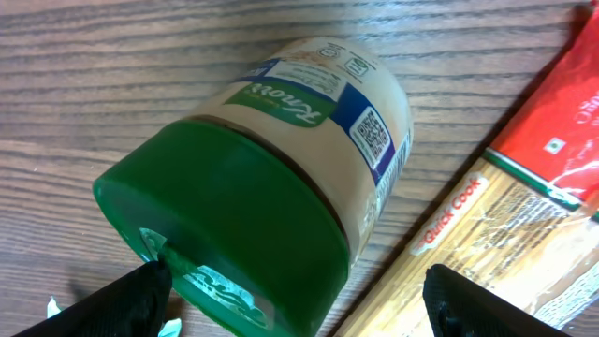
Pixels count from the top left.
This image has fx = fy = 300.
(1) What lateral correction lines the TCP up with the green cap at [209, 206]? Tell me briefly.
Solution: Should be 1.9 centimetres left.
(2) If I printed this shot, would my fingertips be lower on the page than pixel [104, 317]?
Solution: No.
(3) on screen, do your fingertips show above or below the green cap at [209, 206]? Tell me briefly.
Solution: In the camera image, the fingertips are below the green cap at [209, 206].
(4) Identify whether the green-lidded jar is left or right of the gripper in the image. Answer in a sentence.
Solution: For the green-lidded jar, it's left.
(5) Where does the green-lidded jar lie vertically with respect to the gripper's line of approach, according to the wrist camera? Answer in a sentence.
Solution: Move 3.6 centimetres up.
